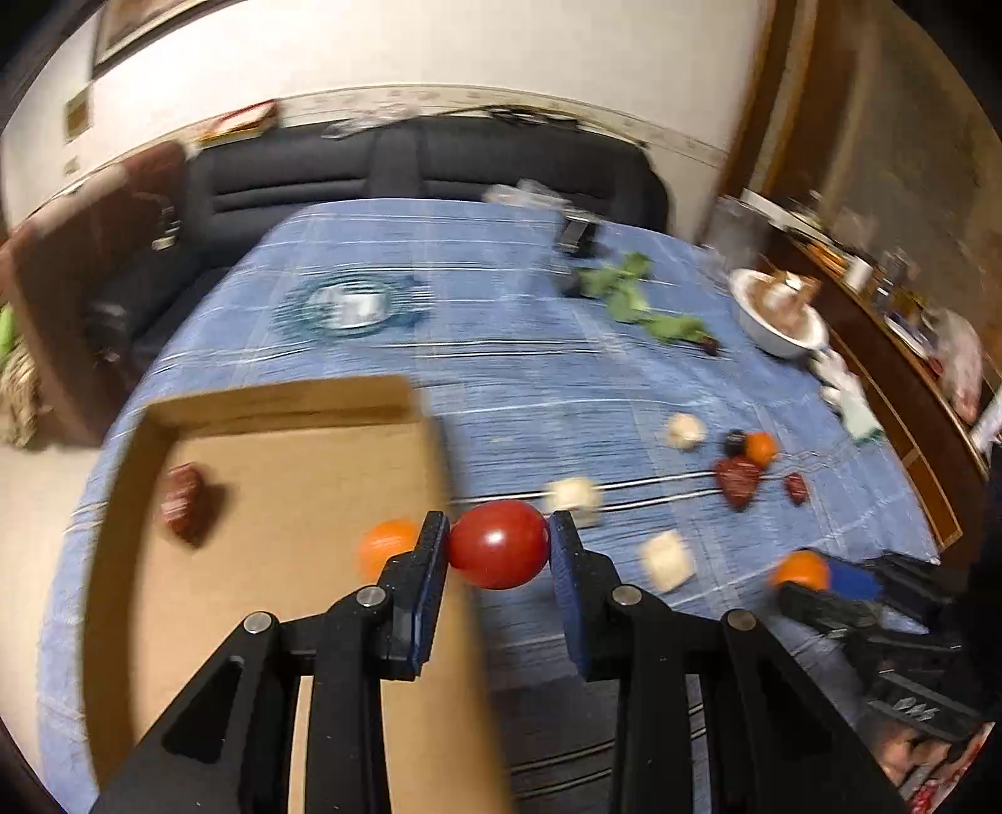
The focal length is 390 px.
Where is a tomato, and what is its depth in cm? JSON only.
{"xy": [500, 545], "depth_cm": 10.6}
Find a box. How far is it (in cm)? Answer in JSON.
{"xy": [282, 501], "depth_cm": 19.9}
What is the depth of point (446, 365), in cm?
30.1
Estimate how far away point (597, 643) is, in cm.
6.8
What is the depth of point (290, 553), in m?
0.179
